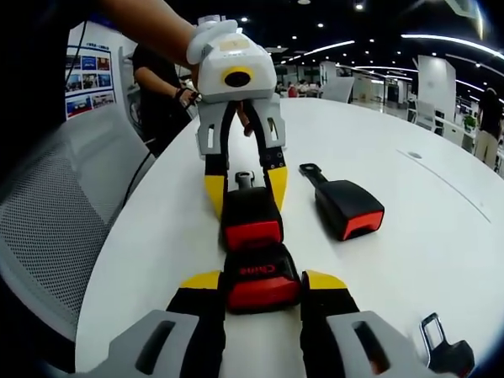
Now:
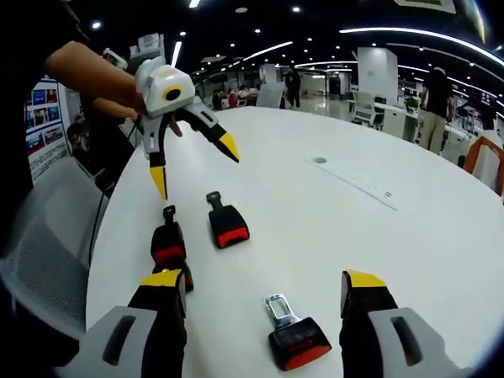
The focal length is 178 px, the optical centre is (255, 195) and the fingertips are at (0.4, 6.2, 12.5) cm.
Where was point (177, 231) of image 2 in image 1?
[268, 200]
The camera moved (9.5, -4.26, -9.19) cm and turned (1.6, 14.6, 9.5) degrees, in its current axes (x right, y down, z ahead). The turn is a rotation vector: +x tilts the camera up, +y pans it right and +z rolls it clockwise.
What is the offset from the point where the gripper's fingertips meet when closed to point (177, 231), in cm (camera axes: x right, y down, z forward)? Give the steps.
Same point in image 1: (268, 200)
Lens distortion: too large to triangulate
Depth by eye: about 25.7 cm
Right of the camera: about -12.1 cm
Down from the camera: about 5.6 cm
Offset = (right, down, depth) - fingertips = (-12.1, 5.6, 25.7) - (0.4, 6.2, 12.5) = (-12.5, -0.6, 13.2) cm
Between the fingers? no
